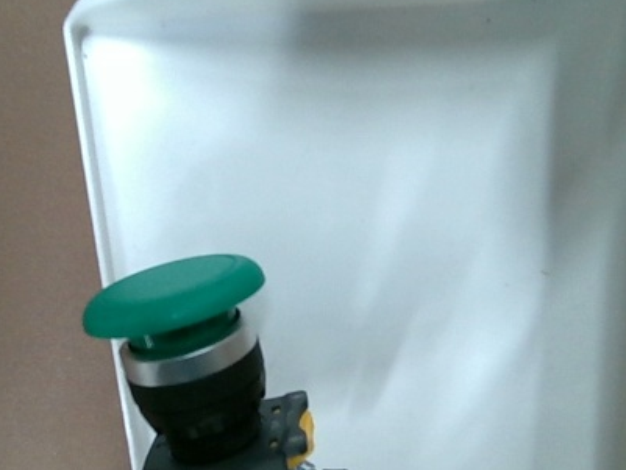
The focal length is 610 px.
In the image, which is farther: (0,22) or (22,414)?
(22,414)

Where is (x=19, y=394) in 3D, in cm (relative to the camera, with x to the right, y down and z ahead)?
(-13.1, 7.1, 25.9)

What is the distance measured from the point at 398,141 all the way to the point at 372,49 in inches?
1.37

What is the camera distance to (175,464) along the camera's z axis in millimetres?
130

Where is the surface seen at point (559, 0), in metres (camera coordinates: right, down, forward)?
(0.088, -0.083, 0.226)

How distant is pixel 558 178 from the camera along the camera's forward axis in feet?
0.778

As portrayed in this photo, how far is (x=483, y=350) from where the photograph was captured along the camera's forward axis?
24.9 cm

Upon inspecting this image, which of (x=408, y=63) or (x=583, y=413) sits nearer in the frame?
(x=408, y=63)

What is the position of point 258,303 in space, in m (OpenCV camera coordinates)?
(-0.022, 0.028, 0.243)

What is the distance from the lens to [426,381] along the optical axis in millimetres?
251

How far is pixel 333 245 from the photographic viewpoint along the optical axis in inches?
9.44

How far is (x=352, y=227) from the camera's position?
0.239 meters

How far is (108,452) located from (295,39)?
19.7 cm

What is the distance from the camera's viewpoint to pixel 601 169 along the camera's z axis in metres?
0.236

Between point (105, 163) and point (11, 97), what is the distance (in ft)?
0.175

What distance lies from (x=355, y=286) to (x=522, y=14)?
117 mm

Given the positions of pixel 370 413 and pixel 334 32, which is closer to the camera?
pixel 334 32

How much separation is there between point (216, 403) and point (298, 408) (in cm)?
3.0

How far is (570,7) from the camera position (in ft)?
0.743

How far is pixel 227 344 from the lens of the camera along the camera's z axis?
0.126 metres

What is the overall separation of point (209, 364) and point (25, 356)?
173 millimetres
